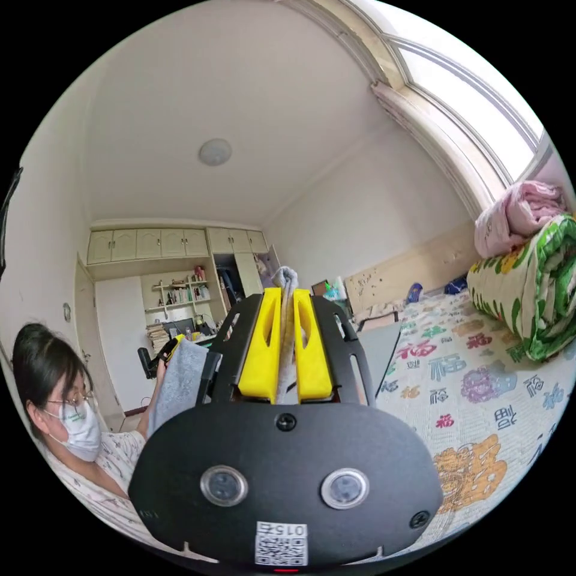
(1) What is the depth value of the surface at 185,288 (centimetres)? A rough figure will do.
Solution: 411 centimetres
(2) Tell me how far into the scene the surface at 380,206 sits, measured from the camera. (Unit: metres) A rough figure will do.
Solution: 2.89 metres
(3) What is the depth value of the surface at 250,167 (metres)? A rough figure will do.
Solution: 2.96 metres
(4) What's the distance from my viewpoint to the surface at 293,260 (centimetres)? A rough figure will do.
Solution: 462 centimetres
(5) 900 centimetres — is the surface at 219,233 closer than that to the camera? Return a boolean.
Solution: True
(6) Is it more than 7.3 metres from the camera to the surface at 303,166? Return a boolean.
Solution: False
